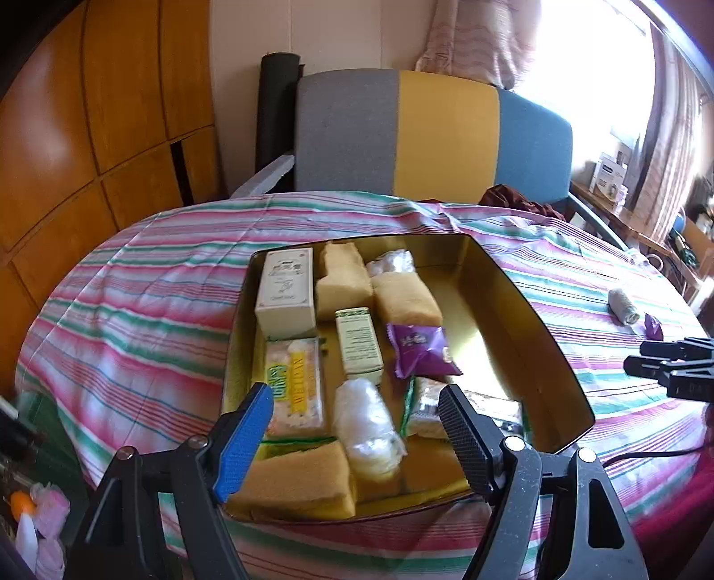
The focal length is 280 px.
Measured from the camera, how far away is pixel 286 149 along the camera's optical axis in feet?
3.04

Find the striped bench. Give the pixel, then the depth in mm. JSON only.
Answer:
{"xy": [346, 134], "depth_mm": 825}

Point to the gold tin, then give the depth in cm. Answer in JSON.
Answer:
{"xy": [526, 312], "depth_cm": 23.7}

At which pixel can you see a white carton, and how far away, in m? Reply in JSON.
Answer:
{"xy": [285, 289], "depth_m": 0.249}

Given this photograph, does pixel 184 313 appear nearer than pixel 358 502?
No

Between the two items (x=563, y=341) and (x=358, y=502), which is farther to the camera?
(x=563, y=341)

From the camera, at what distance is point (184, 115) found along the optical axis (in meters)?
0.75

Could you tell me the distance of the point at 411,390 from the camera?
20.4 centimetres

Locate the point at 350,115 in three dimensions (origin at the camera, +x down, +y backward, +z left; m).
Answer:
(-0.696, -0.787, 0.016)

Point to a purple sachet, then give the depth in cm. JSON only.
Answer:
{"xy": [419, 349], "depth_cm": 22.1}

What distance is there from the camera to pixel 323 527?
0.484 ft

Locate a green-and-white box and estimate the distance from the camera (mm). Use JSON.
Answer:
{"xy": [358, 343], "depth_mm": 226}

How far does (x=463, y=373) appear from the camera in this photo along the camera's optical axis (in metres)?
0.24

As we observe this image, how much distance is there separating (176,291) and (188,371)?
0.15 metres

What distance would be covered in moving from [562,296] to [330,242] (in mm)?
346

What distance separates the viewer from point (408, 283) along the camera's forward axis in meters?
0.28

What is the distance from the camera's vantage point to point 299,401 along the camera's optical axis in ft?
0.65

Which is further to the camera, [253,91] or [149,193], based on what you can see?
[253,91]

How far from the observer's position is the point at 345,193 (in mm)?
491

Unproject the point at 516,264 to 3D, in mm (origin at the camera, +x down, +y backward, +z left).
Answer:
(-76, -373, -254)

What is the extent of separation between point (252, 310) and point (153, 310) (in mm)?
177

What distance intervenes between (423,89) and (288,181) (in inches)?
24.30

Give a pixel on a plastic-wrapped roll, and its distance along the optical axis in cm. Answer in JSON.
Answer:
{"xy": [369, 424], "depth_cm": 16.8}
